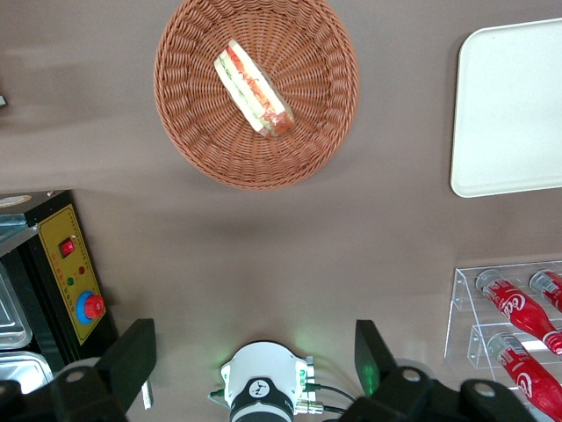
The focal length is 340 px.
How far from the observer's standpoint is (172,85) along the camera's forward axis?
19.62 inches

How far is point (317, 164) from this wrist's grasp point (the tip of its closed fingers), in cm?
39.1

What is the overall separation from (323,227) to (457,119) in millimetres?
286

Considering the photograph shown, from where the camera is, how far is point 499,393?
0.09 meters

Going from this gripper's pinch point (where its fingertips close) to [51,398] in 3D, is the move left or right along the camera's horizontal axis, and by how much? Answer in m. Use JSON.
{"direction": "left", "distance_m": 0.054}

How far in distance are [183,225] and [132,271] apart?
14.8 cm

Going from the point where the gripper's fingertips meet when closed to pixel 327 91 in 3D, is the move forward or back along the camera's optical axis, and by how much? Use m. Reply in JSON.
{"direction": "forward", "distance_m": 0.361}

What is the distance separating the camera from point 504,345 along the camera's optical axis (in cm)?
61.1

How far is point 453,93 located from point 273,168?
0.31 metres

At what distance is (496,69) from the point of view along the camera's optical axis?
527 mm

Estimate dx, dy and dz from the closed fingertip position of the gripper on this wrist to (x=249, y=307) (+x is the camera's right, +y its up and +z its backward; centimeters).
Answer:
(-5.7, -13.5, -53.2)

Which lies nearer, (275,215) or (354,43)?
(354,43)

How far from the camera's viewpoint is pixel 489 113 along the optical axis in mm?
553

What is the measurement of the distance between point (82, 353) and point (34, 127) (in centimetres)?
39.3

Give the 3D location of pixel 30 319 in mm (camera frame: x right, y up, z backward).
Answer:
(-404, -166, -540)

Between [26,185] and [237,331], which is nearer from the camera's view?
[26,185]

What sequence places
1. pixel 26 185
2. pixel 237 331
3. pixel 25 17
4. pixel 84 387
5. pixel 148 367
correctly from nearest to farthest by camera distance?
pixel 84 387 → pixel 148 367 → pixel 25 17 → pixel 26 185 → pixel 237 331

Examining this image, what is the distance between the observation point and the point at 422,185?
0.60m

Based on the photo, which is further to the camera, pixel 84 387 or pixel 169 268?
pixel 169 268

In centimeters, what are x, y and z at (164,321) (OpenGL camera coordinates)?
(-24.8, -22.0, -70.7)

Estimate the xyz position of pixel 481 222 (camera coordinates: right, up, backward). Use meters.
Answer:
(0.367, -0.013, -0.628)

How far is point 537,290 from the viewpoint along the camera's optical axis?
2.163 ft

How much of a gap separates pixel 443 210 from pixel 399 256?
11.6cm

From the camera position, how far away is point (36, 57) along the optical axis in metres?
0.52

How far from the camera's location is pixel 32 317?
1.769 ft

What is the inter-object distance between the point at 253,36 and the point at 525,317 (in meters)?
0.62

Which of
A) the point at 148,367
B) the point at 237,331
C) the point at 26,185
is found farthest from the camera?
the point at 237,331
